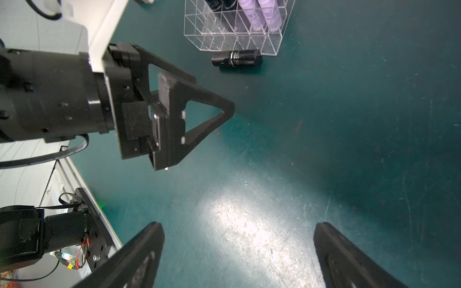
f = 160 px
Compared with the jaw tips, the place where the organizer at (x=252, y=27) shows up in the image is higher.
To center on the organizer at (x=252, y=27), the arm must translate right.
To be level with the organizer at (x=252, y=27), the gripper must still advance 21.7 cm.
